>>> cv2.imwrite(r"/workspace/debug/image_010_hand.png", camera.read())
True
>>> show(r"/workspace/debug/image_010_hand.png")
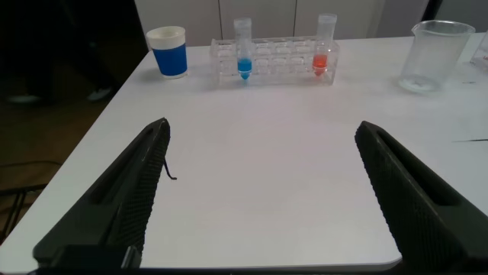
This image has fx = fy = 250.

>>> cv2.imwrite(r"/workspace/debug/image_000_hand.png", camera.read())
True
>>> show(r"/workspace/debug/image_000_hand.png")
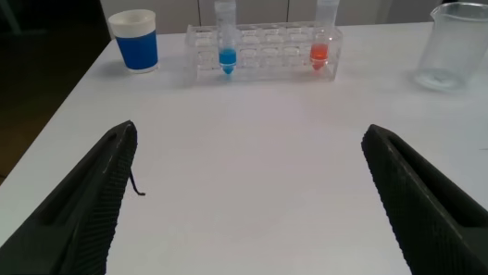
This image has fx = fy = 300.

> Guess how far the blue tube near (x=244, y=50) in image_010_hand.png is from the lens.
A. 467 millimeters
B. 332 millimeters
A. 467 millimeters
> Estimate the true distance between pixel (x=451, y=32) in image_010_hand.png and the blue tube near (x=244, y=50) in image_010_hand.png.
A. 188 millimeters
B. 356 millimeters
B. 356 millimeters
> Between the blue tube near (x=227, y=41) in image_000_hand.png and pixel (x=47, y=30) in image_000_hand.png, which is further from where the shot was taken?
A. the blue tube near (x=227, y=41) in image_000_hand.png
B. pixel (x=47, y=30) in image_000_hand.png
B. pixel (x=47, y=30) in image_000_hand.png
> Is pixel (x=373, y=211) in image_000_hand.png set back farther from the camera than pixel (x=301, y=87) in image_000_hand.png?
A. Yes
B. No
B. No
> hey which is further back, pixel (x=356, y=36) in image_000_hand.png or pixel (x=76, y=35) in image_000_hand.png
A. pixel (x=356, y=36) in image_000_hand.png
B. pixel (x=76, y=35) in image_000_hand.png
B. pixel (x=76, y=35) in image_000_hand.png
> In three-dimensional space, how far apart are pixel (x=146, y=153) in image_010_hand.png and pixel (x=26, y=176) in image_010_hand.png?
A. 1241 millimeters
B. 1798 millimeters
B. 1798 millimeters
